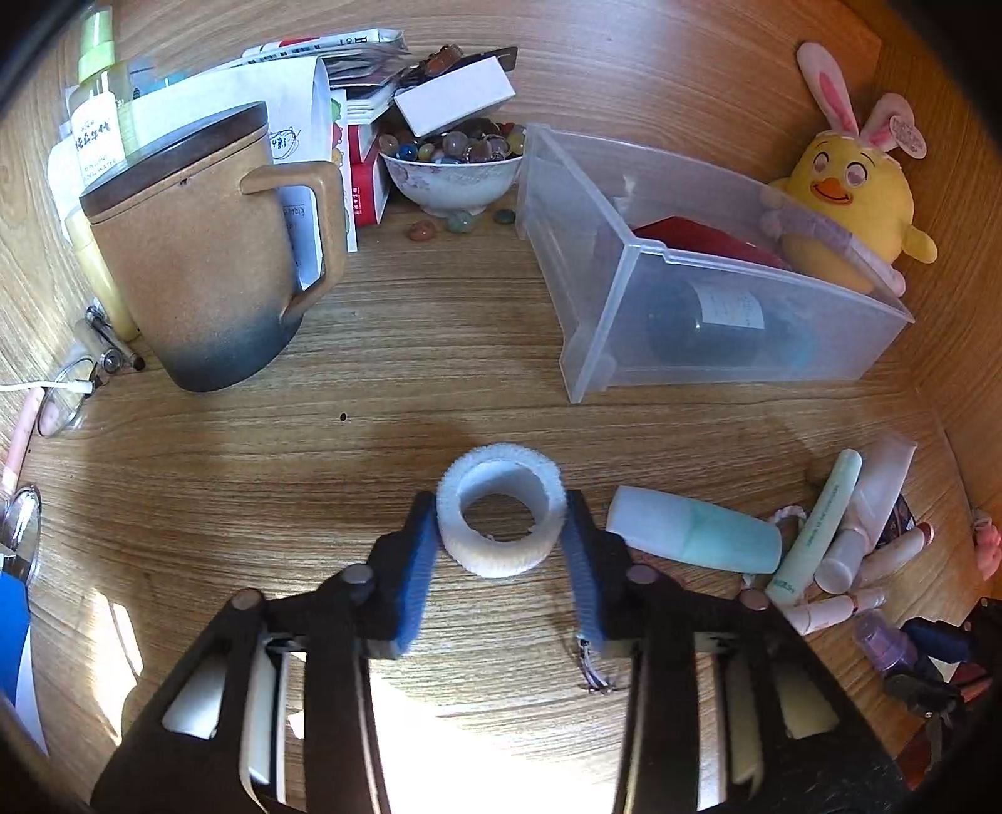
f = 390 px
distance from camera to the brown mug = 0.11 m
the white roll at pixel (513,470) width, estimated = 0.04 m
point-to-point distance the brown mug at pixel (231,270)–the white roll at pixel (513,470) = 0.13 m
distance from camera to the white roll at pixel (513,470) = 0.12 m
